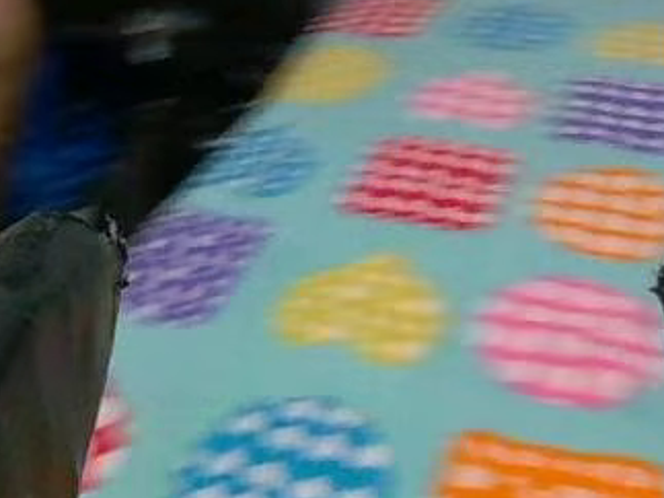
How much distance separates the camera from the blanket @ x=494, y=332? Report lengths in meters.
0.595 m
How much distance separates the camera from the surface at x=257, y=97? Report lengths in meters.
0.967 m
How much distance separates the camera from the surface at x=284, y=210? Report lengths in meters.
0.730 m
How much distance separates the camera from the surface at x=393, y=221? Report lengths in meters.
0.707 m
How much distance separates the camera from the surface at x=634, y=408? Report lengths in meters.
0.532 m
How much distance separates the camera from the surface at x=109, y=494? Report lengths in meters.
0.511 m
